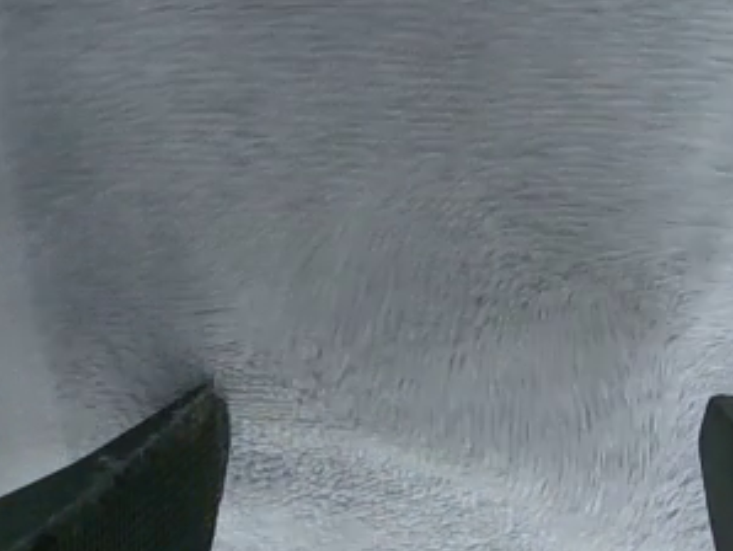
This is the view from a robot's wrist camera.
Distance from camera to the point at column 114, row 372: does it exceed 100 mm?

Yes.

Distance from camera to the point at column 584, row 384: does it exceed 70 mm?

Yes.

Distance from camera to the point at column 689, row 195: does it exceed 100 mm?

Yes.

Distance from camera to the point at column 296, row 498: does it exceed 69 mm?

Yes.

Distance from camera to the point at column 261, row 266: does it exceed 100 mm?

Yes.

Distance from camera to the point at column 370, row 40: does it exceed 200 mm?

No.

